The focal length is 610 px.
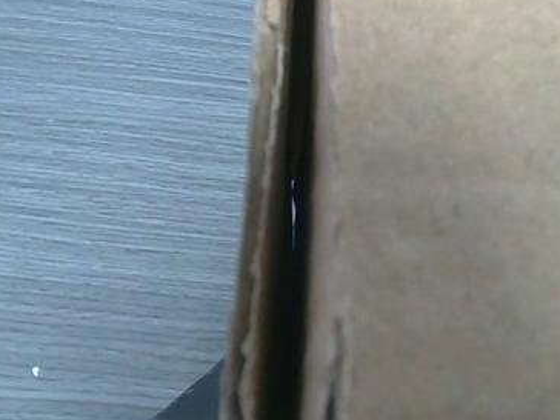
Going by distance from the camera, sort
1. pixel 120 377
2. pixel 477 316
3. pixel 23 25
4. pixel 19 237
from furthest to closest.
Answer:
pixel 23 25 > pixel 19 237 > pixel 120 377 > pixel 477 316

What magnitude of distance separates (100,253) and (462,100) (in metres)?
0.200

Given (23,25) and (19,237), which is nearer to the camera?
(19,237)

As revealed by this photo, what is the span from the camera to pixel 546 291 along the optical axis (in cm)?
4.0

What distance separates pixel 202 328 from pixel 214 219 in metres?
0.045

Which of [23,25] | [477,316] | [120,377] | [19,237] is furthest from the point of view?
[23,25]

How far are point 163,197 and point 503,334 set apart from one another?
214 millimetres

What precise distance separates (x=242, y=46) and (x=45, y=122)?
9.4cm

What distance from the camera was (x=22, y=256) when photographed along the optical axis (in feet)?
0.744

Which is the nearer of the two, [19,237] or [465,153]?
[465,153]

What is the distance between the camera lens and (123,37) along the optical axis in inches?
11.18

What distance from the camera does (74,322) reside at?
21.5 centimetres

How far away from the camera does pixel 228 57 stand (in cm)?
28.2

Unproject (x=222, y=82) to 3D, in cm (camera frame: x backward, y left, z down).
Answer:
(-27.5, 2.5, -5.6)

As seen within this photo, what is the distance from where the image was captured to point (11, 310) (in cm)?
21.6

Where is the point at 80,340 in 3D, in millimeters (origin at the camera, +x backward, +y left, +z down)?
(-212, 70, 46)

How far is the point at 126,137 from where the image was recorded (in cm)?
25.7

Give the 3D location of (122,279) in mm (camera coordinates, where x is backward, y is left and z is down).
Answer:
(-224, 58, 26)

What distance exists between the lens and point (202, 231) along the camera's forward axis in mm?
237

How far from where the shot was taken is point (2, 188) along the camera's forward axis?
0.241 meters

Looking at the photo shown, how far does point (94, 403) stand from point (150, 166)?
3.78 inches
